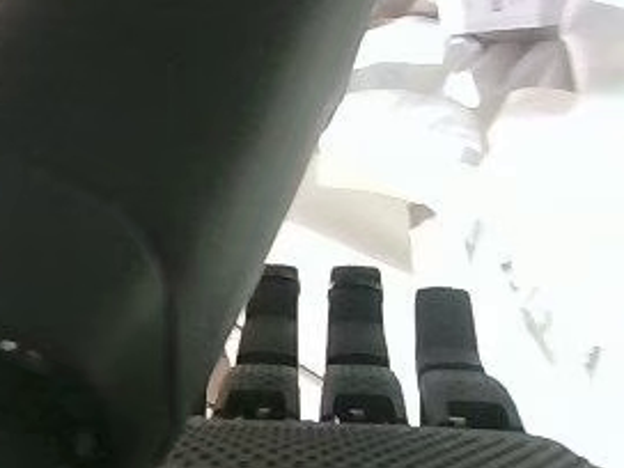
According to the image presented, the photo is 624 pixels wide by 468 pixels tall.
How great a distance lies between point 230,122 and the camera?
5.6cm

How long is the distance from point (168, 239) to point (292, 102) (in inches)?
0.74

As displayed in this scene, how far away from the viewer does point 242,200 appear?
0.057 metres

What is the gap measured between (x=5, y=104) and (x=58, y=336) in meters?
0.018

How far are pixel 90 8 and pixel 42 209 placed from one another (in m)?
0.018

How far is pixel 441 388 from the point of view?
0.407 ft

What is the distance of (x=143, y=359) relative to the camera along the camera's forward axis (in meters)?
0.049

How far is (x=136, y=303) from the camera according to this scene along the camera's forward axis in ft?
0.157

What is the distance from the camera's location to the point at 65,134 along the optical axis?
5.0 centimetres

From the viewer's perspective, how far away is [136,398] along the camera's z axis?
49 millimetres

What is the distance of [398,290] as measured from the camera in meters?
0.641

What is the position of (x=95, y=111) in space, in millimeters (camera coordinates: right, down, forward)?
(-16, -9, 51)

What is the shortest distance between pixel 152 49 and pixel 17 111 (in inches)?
0.47

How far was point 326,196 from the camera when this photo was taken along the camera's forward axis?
0.621 metres

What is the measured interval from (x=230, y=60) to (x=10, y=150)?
0.77 inches

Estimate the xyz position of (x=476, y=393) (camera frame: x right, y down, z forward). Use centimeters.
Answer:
(2.7, 2.7, 12.1)

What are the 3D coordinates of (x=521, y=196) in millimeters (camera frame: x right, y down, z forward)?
(84, -15, 292)

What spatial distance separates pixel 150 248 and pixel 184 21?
0.020m
